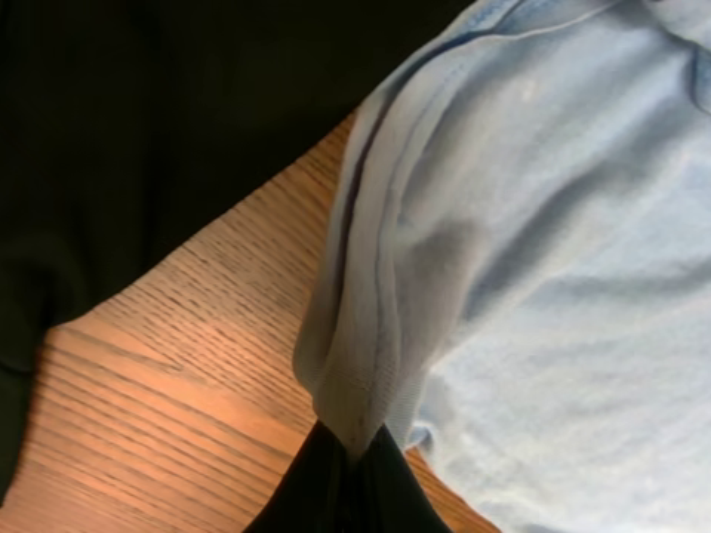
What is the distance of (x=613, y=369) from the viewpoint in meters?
0.199

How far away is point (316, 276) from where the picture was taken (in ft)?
0.572

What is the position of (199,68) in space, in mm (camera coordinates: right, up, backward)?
(-43, 54, -132)

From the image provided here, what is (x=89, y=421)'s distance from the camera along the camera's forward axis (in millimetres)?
198

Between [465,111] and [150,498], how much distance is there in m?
0.212

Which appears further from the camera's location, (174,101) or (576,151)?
(576,151)

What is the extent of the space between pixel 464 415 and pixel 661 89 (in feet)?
0.456

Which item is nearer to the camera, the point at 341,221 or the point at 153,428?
the point at 341,221

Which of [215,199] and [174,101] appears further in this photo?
[215,199]

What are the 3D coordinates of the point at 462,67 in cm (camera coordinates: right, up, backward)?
(3.3, 6.1, -14.8)

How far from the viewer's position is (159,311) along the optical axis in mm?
179

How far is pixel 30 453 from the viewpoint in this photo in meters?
0.204

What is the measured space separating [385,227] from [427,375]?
0.064 metres

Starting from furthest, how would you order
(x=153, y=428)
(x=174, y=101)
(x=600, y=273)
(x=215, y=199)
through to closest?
(x=153, y=428) → (x=600, y=273) → (x=215, y=199) → (x=174, y=101)

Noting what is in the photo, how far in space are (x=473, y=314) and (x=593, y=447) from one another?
9.7 cm

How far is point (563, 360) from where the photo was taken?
194 mm

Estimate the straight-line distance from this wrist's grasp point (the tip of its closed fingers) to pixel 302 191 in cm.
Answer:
9.2

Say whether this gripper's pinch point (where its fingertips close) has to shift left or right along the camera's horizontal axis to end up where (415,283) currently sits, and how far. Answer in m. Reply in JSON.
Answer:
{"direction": "right", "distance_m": 0.023}

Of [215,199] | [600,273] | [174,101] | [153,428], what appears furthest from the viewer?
[153,428]

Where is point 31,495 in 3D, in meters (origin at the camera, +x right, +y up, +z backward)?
(-0.146, -0.103, -0.213)

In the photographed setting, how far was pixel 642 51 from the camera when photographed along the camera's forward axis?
150mm

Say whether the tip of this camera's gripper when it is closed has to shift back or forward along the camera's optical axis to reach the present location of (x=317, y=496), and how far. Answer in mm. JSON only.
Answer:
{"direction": "back", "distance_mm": 33}

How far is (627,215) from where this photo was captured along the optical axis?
0.552 feet

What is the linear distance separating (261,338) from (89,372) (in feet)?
0.232

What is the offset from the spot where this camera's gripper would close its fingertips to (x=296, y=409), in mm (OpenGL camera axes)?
(-23, -26, -105)

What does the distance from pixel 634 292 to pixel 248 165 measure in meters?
0.149

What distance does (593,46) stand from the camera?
0.149m
